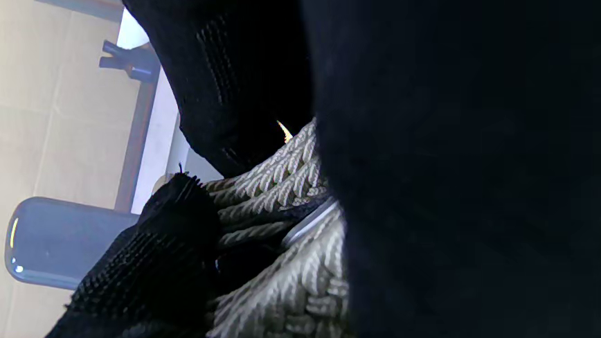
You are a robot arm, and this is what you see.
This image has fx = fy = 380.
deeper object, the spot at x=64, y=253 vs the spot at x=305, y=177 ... the spot at x=64, y=253
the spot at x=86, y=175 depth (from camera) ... 35.2 cm
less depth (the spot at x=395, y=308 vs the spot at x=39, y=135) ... the spot at x=395, y=308
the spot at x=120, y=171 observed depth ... 36.2 cm
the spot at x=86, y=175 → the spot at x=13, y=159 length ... 6.9 cm
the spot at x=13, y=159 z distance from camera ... 33.3 cm
